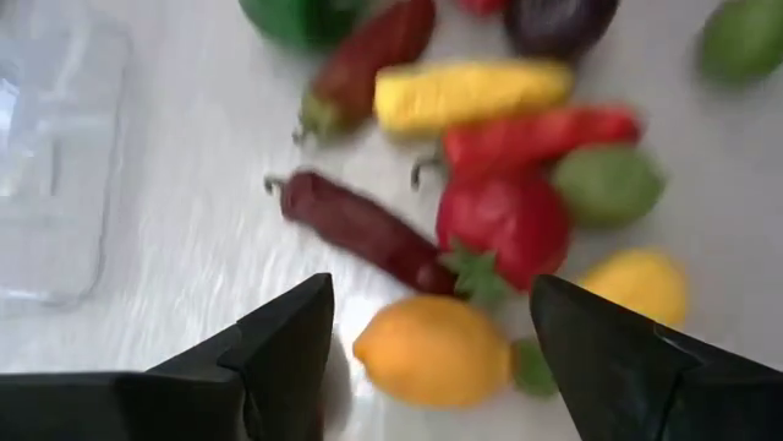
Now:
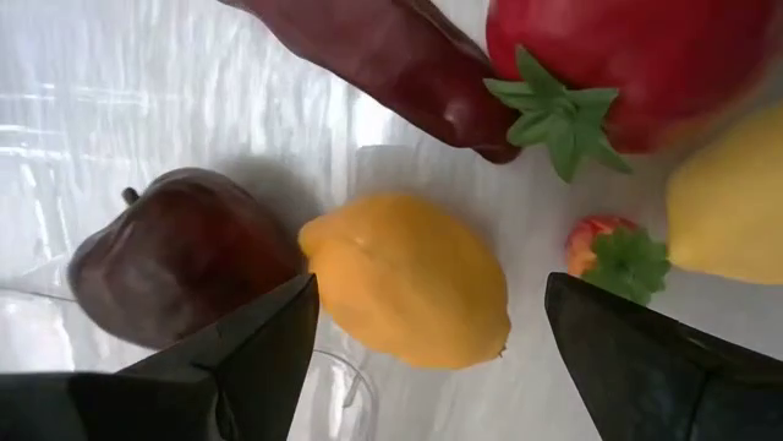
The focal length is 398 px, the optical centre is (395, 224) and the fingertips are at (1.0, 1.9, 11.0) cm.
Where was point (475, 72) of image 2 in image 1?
[431, 254]
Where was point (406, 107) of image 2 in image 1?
[396, 270]
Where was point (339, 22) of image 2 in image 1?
[356, 229]
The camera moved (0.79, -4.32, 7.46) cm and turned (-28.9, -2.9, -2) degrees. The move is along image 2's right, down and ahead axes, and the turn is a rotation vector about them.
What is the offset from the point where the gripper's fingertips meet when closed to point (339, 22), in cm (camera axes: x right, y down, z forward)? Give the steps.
Same point in image 1: (356, 229)
Lens distortion: small
Without the rotation = (356, 229) rotated by (28.9, 2.9, 2) degrees = (377, 10)
Shift in x = 377 - 339 = 38 px
Pixels from centre = 377 - 395 = -18 px
Depth = (focal length × move right - pixels from centre × move ahead) / shift = (398 × 0.79 - (-18) × 7.46) / 38 = (314.42 - (-134.28)) / 38 = 448.7 / 38 = 11.8 cm
Right of the camera = (x - centre x) × depth / focal length = (339 - 395) × 11.8 / 398 = -1.7 cm
Down from the camera = (y - centre y) × depth / focal length = (22 - 224) × 11.8 / 398 = -6.0 cm
Offset = (right, down, depth) - fingertips = (-1.7, -6.0, 11.8) - (1.0, 1.9, 11.0) = (-2.7, -7.9, 0.8) cm
If I closed now, would that point be between the fingertips? no
